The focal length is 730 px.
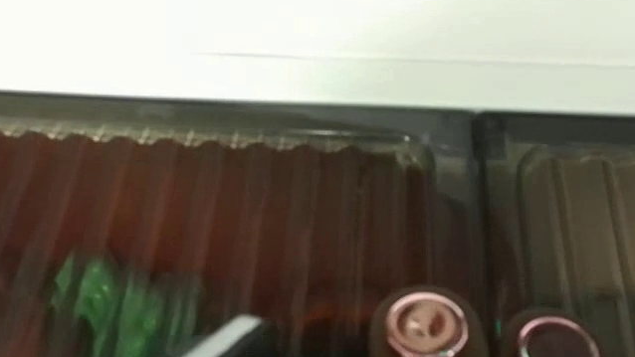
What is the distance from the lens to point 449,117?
0.181 metres

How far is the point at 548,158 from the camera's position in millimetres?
185

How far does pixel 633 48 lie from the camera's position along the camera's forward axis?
185mm

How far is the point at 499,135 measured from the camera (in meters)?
0.182

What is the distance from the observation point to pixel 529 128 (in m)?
0.181

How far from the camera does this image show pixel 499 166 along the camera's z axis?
18.3 centimetres
